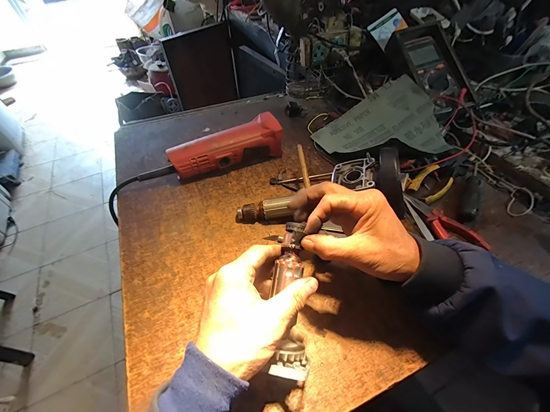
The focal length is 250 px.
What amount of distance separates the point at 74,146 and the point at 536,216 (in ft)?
7.630

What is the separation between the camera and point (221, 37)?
54.08 inches

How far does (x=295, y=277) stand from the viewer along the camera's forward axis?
0.828 feet

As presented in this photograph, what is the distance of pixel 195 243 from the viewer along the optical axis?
36.2 centimetres

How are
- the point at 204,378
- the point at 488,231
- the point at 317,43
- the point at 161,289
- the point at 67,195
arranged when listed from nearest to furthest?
the point at 204,378 → the point at 161,289 → the point at 488,231 → the point at 317,43 → the point at 67,195

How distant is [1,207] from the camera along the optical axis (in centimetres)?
130.8

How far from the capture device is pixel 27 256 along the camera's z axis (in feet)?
3.868

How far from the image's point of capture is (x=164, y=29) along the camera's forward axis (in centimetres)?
214.5

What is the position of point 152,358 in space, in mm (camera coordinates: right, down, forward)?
(-132, 164, 271)

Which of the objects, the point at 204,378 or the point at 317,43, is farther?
the point at 317,43

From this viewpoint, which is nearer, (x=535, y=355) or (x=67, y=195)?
(x=535, y=355)

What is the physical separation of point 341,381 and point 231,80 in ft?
5.370

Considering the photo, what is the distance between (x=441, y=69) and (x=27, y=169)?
2.199 m

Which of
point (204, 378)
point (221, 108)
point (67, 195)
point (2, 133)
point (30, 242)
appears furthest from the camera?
point (2, 133)

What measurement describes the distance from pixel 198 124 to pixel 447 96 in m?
0.512

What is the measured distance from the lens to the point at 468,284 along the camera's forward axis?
228 mm

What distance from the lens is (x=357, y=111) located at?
0.524 metres

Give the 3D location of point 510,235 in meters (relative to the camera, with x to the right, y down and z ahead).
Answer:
(0.360, 0.045, 0.385)

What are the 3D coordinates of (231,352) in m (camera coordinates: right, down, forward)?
(-0.034, 0.112, 0.193)

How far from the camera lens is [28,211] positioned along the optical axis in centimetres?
137.2

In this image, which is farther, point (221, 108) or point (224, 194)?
point (221, 108)

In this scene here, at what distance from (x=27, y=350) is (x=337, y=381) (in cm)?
120.5

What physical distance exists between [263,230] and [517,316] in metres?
0.292
